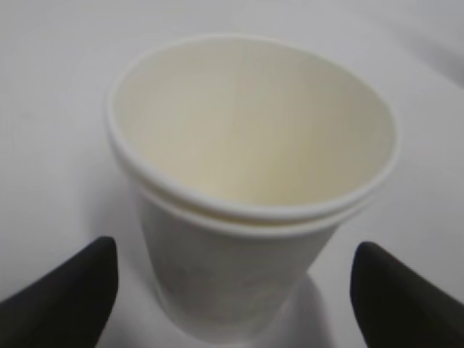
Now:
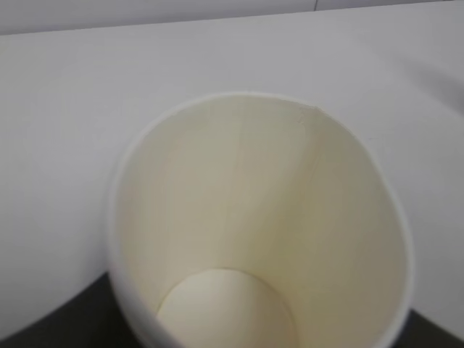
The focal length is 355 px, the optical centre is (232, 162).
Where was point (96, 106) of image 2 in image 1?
[96, 60]
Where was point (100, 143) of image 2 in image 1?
[101, 94]
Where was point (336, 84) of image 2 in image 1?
[331, 46]
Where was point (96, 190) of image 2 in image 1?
[97, 134]
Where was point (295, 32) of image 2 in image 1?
out of view
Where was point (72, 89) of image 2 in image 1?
[73, 44]
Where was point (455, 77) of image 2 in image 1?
[449, 44]
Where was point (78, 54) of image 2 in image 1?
[78, 12]
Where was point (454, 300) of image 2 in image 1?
[428, 236]
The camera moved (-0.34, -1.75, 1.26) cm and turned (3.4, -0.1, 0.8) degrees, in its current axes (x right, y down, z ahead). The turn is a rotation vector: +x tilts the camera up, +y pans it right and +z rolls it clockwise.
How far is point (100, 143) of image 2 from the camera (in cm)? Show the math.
In image 1: (101, 94)
Lens distortion: small
Corrected for the turn = (101, 94) rotated by (-3.4, 0.1, -0.8) degrees = (102, 117)
Disparity in y = 117 - 143 = -26 px
Pixels from centre = 117 - 162 = -45 px
Depth = (focal length × move down - pixels from centre × move ahead) / disparity = (355 × (-1.75) - (-45) × 1.26) / (-26) = (-621.25 - (-56.7)) / (-26) = -564.55 / (-26) = 21.7 cm
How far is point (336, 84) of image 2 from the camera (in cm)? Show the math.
In image 1: (331, 46)
Lens distortion: small
Corrected for the turn = (331, 46) rotated by (-3.4, 0.1, -0.8) degrees = (328, 68)
Disparity in y = 68 - 84 = -16 px
Pixels from centre = 68 - 162 = -94 px
Depth = (focal length × move down - pixels from centre × move ahead) / disparity = (355 × (-1.75) - (-94) × 1.26) / (-16) = (-621.25 - (-118.44)) / (-16) = -502.81 / (-16) = 31.4 cm
